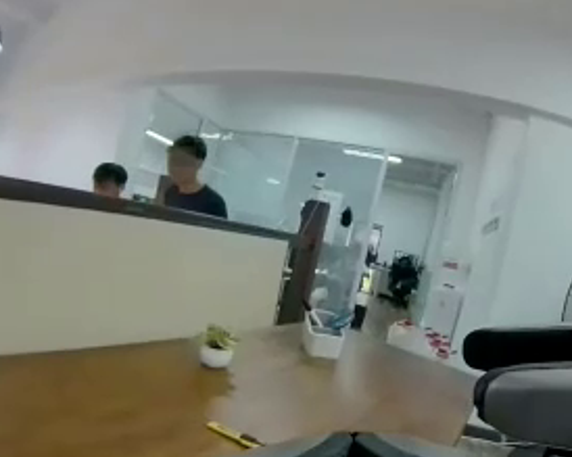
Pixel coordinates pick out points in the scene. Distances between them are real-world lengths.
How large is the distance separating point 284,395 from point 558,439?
51.9cm

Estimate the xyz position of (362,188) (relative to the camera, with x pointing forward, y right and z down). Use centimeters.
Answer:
(391.6, 94.7, -51.8)

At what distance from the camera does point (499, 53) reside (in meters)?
1.702

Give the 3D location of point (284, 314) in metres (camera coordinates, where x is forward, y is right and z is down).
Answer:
(1.986, -0.016, 0.548)

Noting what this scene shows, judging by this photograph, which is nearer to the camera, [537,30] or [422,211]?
[537,30]

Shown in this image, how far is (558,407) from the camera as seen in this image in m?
0.073

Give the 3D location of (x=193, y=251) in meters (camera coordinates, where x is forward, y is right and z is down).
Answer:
(0.934, -0.274, 0.064)

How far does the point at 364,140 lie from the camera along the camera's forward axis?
3826mm

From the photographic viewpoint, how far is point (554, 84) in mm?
1540

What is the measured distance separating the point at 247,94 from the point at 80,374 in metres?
4.513

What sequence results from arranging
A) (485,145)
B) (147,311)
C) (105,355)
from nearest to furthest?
1. (105,355)
2. (147,311)
3. (485,145)

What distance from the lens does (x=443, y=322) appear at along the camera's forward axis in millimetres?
2550

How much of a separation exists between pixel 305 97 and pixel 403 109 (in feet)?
4.243

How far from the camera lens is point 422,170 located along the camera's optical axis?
420.1cm

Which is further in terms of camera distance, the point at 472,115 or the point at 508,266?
the point at 472,115

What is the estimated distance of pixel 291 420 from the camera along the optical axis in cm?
44.6

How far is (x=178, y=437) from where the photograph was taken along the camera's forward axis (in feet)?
1.195

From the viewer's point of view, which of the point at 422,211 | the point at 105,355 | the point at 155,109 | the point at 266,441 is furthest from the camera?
the point at 422,211

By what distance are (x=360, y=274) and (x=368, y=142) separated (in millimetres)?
1654

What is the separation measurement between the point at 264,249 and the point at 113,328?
2.431 ft

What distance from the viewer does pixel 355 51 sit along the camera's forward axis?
6.827 feet

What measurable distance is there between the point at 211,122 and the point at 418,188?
126.30 inches

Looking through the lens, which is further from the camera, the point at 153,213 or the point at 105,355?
the point at 153,213
